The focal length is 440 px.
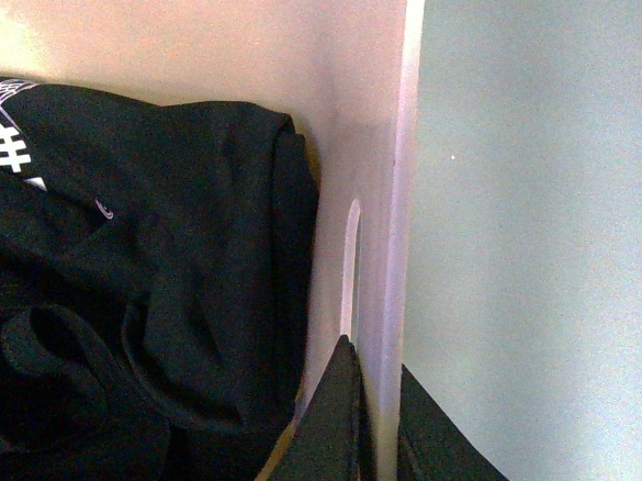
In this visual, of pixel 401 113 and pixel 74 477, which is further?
pixel 74 477

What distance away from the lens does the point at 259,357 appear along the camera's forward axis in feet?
0.621

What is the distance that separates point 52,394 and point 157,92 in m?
0.162

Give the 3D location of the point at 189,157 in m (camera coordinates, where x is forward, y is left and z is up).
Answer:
(0.207, 0.063, 0.039)

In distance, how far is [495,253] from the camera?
0.366 meters

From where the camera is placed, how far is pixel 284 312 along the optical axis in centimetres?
20.1

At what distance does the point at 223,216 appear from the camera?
20.3 centimetres

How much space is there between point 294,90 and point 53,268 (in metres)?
0.155

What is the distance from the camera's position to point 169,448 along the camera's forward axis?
21.7 centimetres

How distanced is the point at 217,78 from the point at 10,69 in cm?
10.9

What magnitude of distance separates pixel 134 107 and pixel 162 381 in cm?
13.2

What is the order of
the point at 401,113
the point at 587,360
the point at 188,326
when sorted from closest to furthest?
the point at 401,113
the point at 188,326
the point at 587,360

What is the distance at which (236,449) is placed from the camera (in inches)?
8.51

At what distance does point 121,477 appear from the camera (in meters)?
0.210

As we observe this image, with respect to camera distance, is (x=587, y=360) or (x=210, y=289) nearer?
(x=210, y=289)

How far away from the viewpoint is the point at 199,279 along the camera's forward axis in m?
0.203

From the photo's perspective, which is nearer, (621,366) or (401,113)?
(401,113)

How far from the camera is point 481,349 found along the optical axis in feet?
1.160

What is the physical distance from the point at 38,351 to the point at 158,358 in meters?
0.061

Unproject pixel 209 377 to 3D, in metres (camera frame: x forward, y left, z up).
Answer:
(0.195, 0.051, -0.062)

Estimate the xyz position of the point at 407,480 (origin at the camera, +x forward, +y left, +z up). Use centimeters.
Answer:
(6.7, -1.3, -3.7)

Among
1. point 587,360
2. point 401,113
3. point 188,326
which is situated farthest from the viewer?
point 587,360
